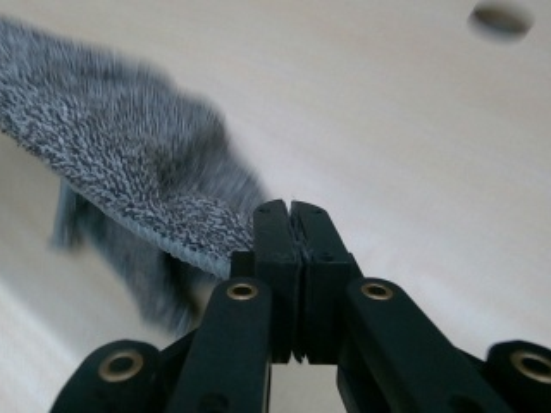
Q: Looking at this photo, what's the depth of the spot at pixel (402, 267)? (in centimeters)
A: Maybe 23.3 centimeters.
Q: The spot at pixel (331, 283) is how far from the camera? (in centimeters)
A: It's about 8.1 centimeters away.
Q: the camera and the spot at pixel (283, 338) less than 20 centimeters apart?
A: Yes
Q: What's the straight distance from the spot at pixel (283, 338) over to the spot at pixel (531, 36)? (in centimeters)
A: 40.0 centimeters or so.
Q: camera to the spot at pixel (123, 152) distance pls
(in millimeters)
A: Around 178 millimeters.
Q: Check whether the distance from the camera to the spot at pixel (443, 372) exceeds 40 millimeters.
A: Yes
